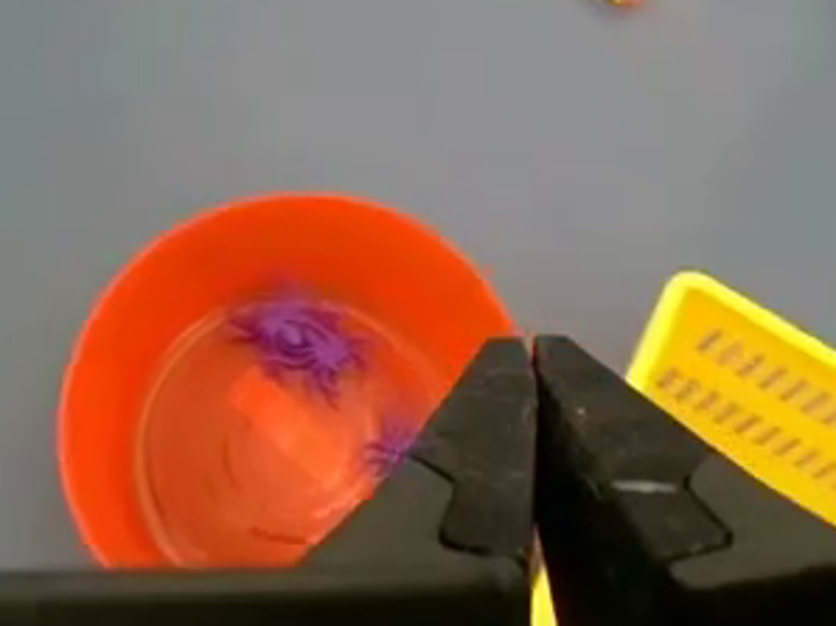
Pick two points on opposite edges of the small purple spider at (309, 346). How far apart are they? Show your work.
Real size ≈ 3.8 cm
Edge pixels: (239, 311), (355, 369)
Apparent size = √((355 - 239)² + (369 - 311)²) = 130 px
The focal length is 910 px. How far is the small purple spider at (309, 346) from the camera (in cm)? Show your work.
Distance from the camera = focal length × real size / apparent size = 910 × 3.8 / 130 = 26.6 cm
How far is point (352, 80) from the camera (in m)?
0.323
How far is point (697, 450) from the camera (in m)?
0.075
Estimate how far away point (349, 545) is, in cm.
6.1
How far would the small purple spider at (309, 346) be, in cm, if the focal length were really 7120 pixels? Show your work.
Distance from the camera = focal length × real size / apparent size = 7120 × 3.8 / 130 = 208.1 cm
